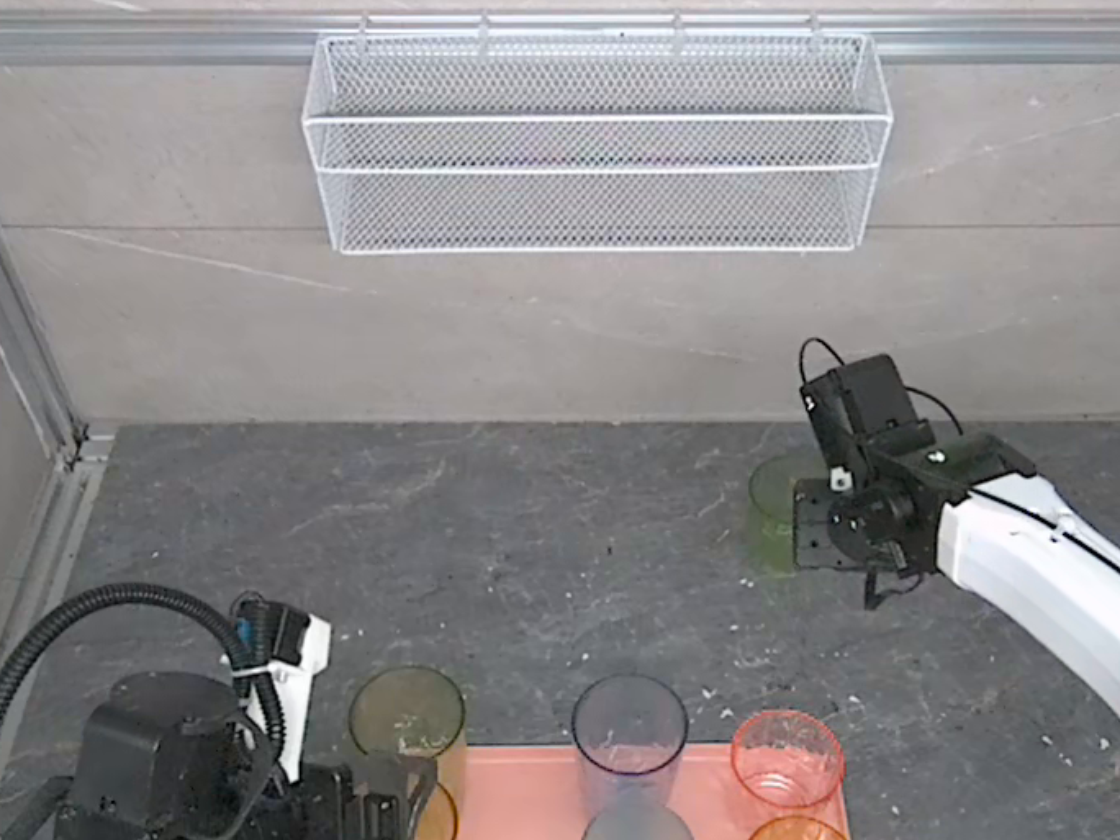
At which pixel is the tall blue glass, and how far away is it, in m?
(631, 727), 0.880 m
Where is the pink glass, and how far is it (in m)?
(790, 763), 0.957 m
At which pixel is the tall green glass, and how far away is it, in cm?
(421, 711), 88.4 cm
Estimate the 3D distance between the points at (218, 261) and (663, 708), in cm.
61.1
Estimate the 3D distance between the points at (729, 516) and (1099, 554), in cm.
56.4
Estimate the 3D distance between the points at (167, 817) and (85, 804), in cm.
3.5
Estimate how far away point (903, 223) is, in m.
1.092
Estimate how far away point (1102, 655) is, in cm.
58.6
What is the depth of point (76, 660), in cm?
105.7
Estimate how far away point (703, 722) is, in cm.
101.1
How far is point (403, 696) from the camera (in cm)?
85.9
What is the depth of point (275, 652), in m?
0.614
